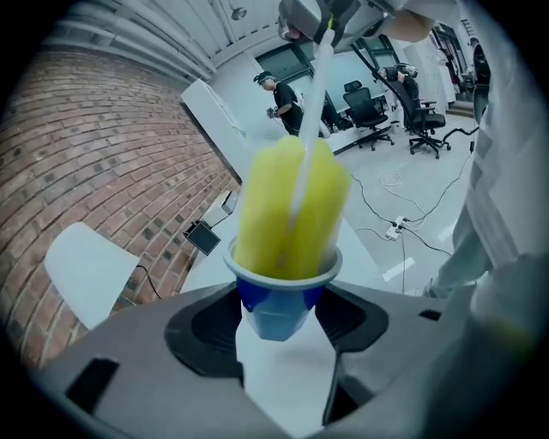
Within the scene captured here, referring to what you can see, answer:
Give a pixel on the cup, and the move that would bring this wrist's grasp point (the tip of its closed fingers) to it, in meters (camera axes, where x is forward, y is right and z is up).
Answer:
(280, 297), offset (-0.057, -0.006, 0.017)

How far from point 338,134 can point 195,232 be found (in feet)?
10.091

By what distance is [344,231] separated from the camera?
0.239 m

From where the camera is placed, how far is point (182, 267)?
1.500ft

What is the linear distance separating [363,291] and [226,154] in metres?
1.447

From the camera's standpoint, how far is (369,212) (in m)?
1.077

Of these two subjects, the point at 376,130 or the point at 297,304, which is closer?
the point at 297,304

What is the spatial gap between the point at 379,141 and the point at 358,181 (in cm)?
150.2

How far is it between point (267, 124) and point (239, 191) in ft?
4.920

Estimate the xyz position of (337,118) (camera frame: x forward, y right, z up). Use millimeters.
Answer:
(2229, 1323, 2109)

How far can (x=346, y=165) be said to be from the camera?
193.5 centimetres

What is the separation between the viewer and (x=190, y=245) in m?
0.550

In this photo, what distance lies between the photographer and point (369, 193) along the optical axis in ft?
4.050

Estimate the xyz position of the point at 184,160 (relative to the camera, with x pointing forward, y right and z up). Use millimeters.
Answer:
(747, -625, 389)

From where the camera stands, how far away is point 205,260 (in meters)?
0.458

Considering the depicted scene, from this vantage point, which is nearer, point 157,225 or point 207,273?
point 207,273

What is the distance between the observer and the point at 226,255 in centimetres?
6.1

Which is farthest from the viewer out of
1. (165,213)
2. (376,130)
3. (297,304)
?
(376,130)
